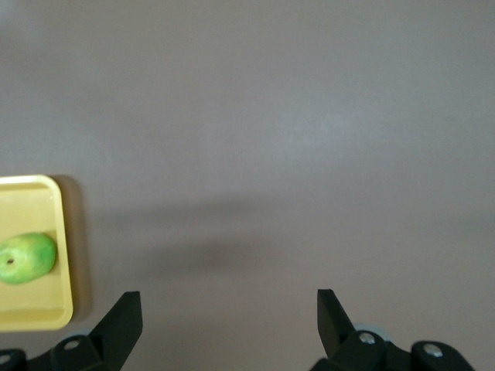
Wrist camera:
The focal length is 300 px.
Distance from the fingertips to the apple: 446 mm.
